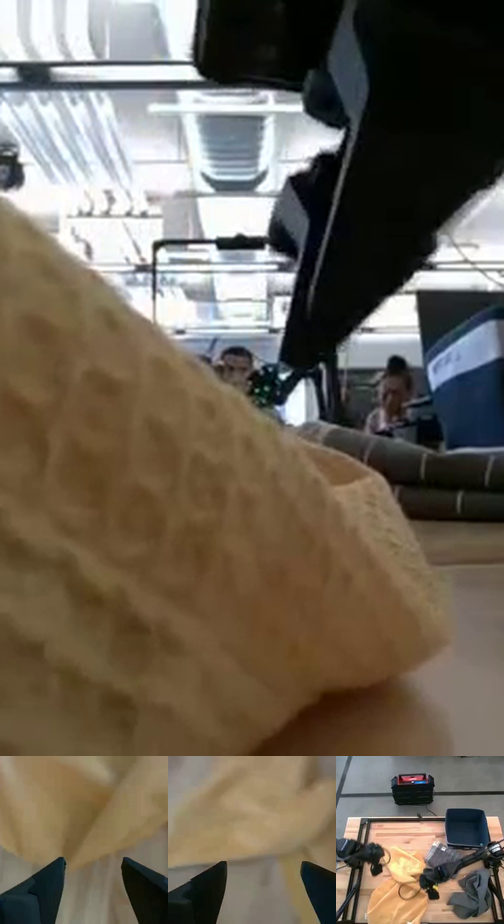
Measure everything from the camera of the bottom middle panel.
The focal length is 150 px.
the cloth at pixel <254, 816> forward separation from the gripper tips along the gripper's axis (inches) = 7.0
